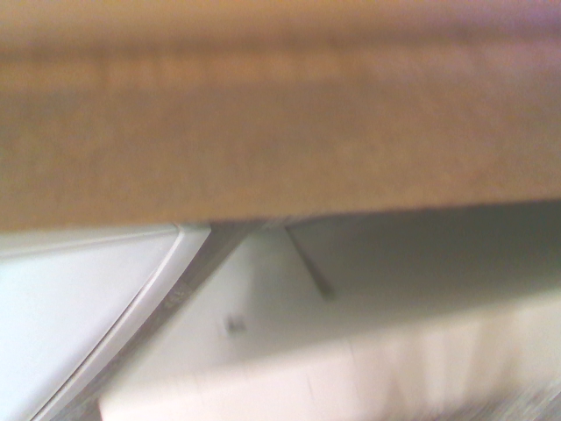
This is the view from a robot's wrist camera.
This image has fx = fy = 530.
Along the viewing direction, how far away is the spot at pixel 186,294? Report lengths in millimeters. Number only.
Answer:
903
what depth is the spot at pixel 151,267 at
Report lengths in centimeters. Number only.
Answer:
57.8
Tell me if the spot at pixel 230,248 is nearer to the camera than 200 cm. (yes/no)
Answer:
yes
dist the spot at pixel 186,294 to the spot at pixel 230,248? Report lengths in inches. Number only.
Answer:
4.2
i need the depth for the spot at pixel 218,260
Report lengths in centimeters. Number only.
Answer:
89.9
